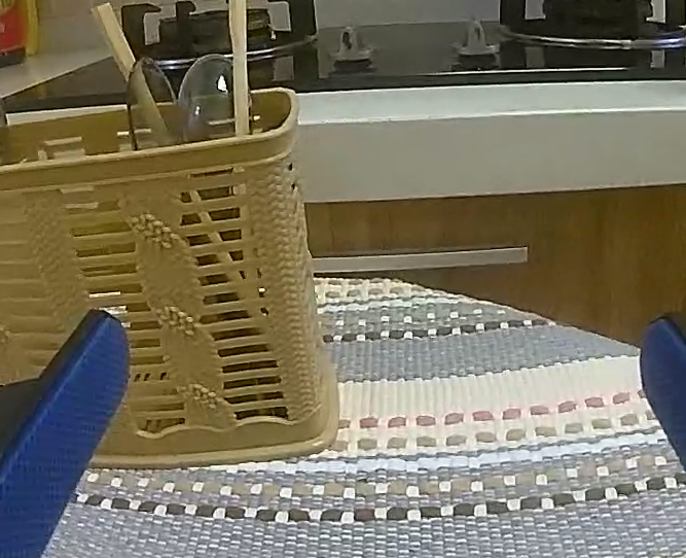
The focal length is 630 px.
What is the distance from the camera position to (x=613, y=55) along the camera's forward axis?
48.6 cm

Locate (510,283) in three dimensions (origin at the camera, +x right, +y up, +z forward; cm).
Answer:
(11.1, -0.5, 41.4)

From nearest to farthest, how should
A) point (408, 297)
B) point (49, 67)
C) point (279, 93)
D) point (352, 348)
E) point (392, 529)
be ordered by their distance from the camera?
point (392, 529) → point (279, 93) → point (352, 348) → point (408, 297) → point (49, 67)

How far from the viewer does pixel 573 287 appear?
41.7 centimetres

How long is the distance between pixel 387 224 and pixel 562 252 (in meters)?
0.119

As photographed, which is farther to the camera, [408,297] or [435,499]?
[408,297]

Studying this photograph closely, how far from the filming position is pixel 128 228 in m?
0.217

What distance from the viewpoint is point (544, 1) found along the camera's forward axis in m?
0.612

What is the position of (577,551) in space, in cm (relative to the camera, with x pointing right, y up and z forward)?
(8.3, -10.6, 21.0)

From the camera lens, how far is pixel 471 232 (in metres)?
0.397

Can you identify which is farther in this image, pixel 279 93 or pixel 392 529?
pixel 279 93

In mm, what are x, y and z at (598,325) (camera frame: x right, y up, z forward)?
(182, -39, 432)

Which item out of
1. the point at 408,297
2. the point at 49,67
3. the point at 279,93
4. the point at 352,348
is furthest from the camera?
the point at 49,67

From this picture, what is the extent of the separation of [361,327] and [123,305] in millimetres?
155

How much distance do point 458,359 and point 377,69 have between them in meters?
0.249

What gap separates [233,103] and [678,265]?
0.329 m

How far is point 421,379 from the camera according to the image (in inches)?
12.34

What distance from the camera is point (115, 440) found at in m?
0.268

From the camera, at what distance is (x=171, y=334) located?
24.1cm

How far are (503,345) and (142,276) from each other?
0.189 metres

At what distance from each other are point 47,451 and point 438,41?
1.982 ft

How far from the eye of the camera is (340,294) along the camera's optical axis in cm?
38.8

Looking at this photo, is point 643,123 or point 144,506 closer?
point 144,506
